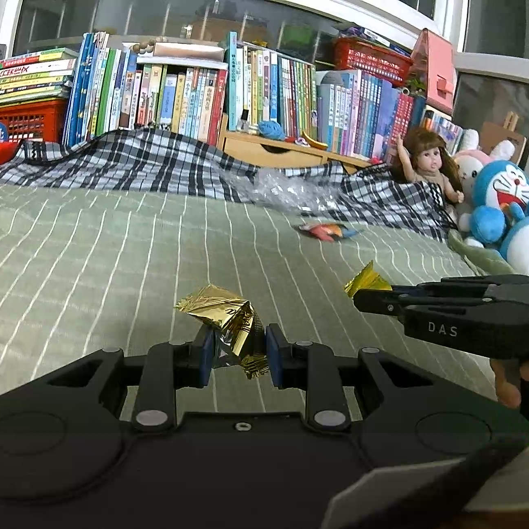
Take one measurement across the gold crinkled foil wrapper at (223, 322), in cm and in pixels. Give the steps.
Physical size ≈ 5.7 cm
Edges: (201, 288), (259, 375)
Size in the image = √((259 − 201)² + (375 − 288)²) = 105 px
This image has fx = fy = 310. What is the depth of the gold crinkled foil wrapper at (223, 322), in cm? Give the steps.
Distance from the camera = focal length × physical size ÷ size in the image = 310 × 5.7 ÷ 105 = 16.8 cm
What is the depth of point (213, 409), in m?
0.173
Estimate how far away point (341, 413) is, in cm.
6.0
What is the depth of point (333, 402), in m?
0.065
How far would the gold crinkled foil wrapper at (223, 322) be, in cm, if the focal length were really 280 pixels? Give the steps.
Distance from the camera = focal length × physical size ÷ size in the image = 280 × 5.7 ÷ 105 = 15.2 cm
